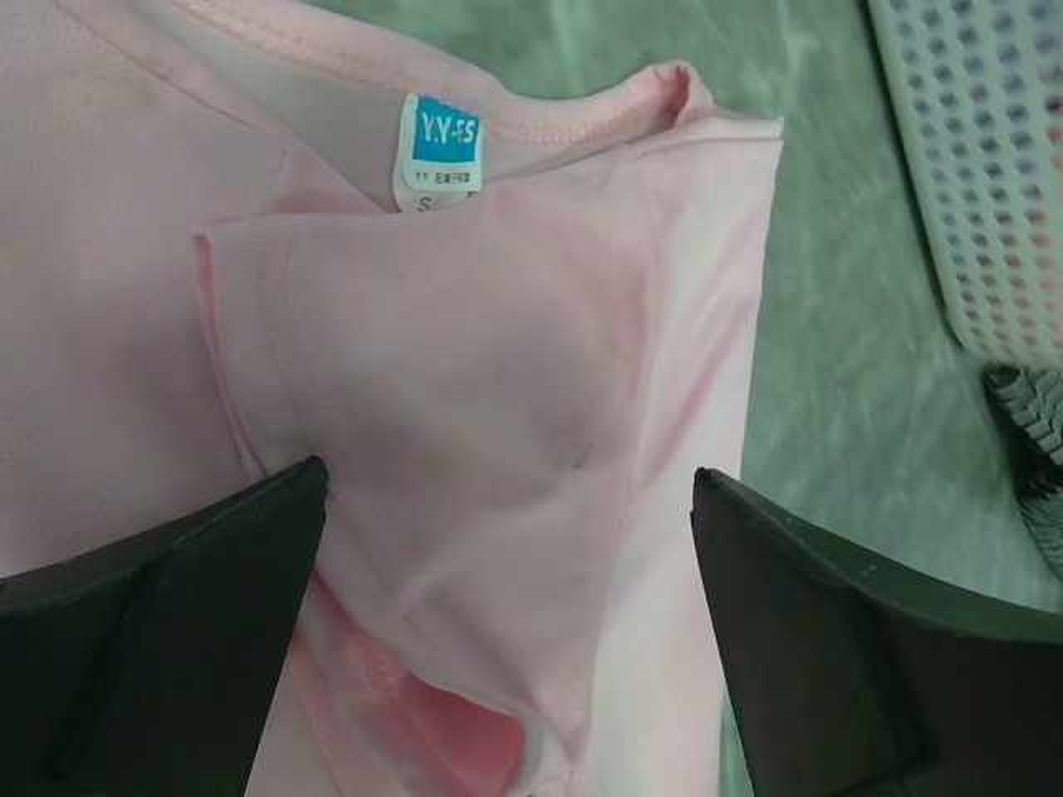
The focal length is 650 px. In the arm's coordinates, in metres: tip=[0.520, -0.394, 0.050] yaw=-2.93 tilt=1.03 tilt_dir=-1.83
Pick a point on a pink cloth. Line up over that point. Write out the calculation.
Pink cloth: pixel (510, 366)
Where the gripper would land: (455, 470)
Gap right in the image: about 0.018 m
Gap up in the image: about 0.027 m
Image right, in the arm's axes = (cos(yaw), sin(yaw)) = (cos(-2.93), sin(-2.93)) = (-0.978, -0.210)
Image up, in the arm's axes = (-sin(yaw), cos(yaw)) = (0.210, -0.978)
Move = gap right * image right + gap up * image up = 0.018 * (-0.978, -0.210) + 0.027 * (0.210, -0.978) = (-0.012, -0.030) m
Target = tip + move = (0.520, -0.394) + (-0.012, -0.030) = (0.508, -0.424) m
Length of the move = sqrt((-0.012)^2 + (-0.030)^2) = 0.032 m
Lined up before moving (within 0.02 m)? 0.032 >= 0.02, so no
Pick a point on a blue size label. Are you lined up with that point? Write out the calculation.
Blue size label: pixel (449, 132)
Where the gripper would land: (455, 470)
Gap right in the image: about -0.003 m
Gap up in the image: about 0.087 m
Image right, in the arm's axes = (cos(yaw), sin(yaw)) = (cos(-2.93), sin(-2.93)) = (-0.978, -0.210)
Image up, in the arm's axes = (-sin(yaw), cos(yaw)) = (0.210, -0.978)
Move = gap right * image right + gap up * image up = -0.003 * (-0.978, -0.210) + 0.087 * (0.210, -0.978) = (0.021, -0.084) m
Target = tip + move = (0.520, -0.394) + (0.021, -0.084) = (0.541, -0.478) m
Length of the move = sqrt(0.021^2 + (-0.084)^2) = 0.087 m
Lined up (within 0.02 m)? 0.087 >= 0.02, so no
